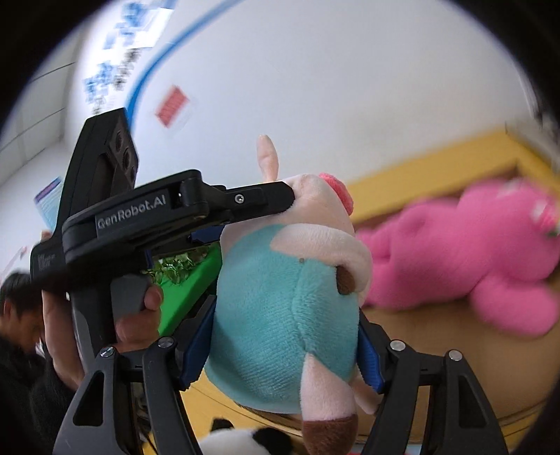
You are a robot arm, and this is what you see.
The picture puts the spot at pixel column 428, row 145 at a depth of 58.9 centimeters.
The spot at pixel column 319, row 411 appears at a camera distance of 6.1 centimeters.
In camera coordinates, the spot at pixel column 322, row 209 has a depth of 11.7 centimeters.
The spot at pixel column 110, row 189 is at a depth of 9.4 centimeters.
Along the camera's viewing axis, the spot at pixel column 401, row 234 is 24.6 centimeters out.
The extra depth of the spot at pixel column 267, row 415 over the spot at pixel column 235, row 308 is 13.3 centimeters.
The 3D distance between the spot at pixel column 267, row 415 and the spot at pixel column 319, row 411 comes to 25.3 centimeters.
